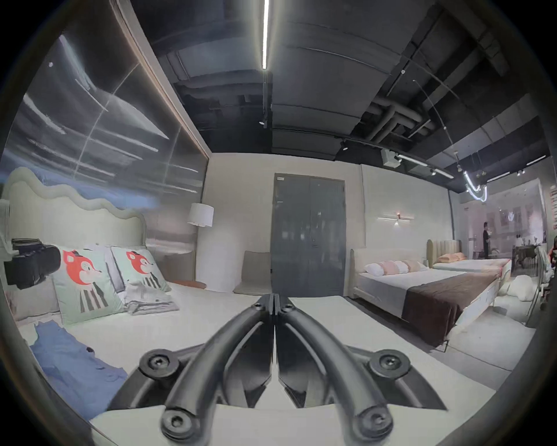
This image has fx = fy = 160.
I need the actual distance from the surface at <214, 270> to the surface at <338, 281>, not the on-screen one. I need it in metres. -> 2.30 metres
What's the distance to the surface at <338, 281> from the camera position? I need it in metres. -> 2.88 metres
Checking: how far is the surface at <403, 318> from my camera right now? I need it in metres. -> 1.27 metres
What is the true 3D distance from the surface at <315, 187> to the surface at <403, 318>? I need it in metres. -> 2.62 metres
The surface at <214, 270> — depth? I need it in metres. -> 2.78 metres
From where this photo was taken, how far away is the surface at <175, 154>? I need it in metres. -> 1.90 metres
